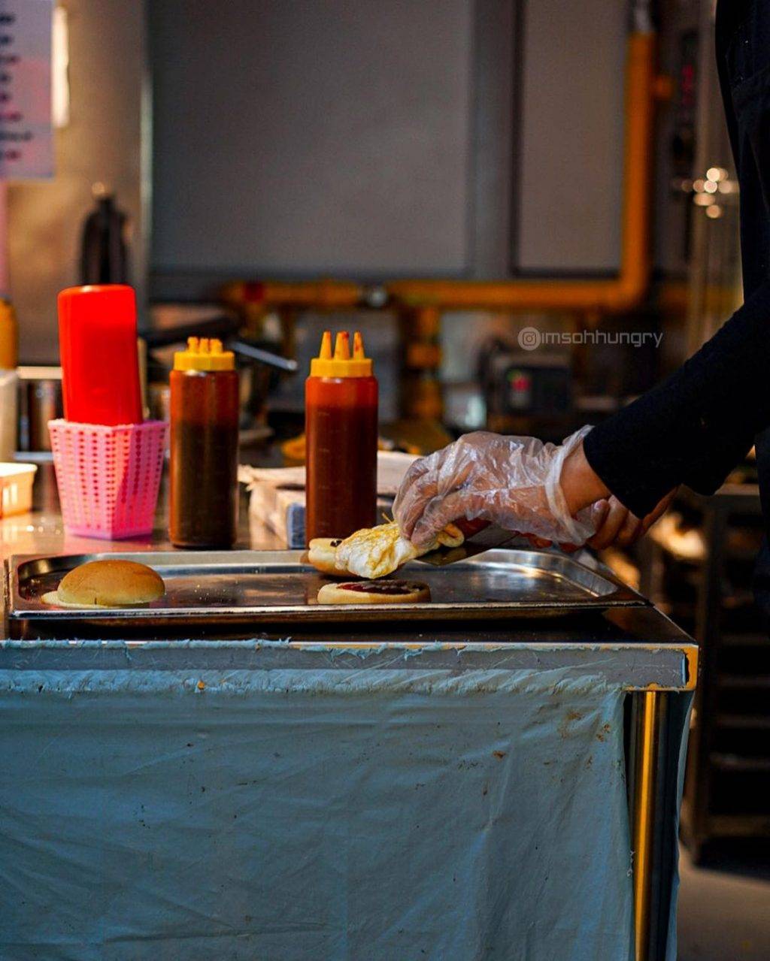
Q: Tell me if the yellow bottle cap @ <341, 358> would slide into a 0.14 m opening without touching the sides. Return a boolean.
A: True
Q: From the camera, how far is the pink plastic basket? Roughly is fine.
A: 2.3 m.
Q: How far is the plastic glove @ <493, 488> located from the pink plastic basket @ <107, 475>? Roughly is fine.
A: 0.5 m.
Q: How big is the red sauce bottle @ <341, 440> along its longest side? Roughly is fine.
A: 0.2 m.
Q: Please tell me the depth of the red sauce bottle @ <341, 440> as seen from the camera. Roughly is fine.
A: 2.1 m.
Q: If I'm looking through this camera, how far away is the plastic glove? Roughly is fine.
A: 2.0 m.
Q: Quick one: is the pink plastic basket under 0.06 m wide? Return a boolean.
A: False
